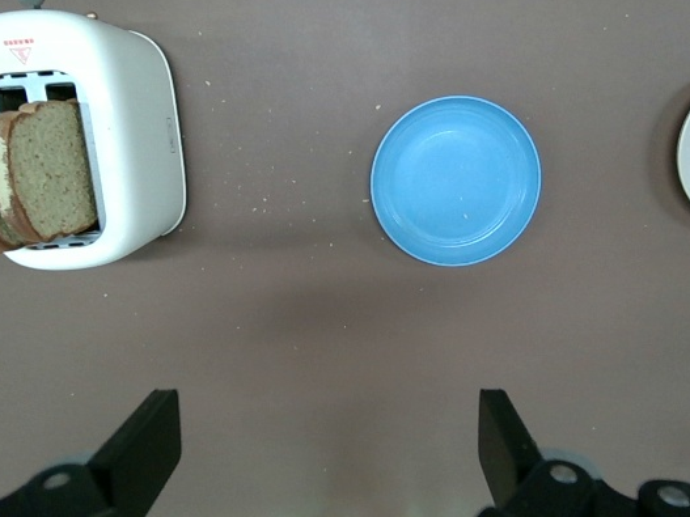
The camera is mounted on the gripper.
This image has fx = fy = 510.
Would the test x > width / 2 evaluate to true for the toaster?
no
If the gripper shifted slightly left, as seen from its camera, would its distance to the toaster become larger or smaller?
smaller
